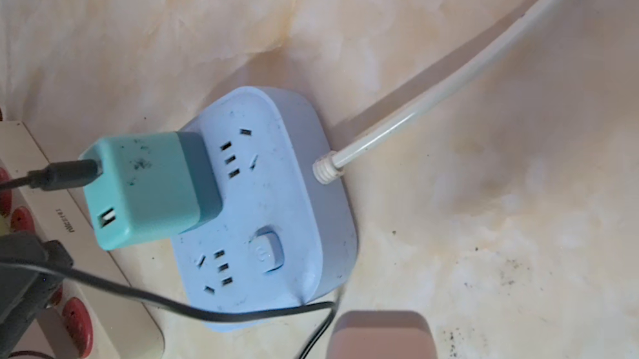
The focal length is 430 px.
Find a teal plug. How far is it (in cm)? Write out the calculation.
Location: (154, 195)
Edges: (139, 135), (162, 238)
Apparent span = √((162 − 139)² + (238 − 135)²) = 106 px
True span ≈ 4.2 cm
Distance = focal length × true span / apparent span = 430 × 4.2 / 106 = 17.0 cm
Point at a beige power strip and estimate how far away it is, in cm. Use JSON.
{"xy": [111, 327], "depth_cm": 27.8}
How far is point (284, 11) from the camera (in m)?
0.23
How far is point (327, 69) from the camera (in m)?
0.21
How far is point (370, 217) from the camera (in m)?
0.20
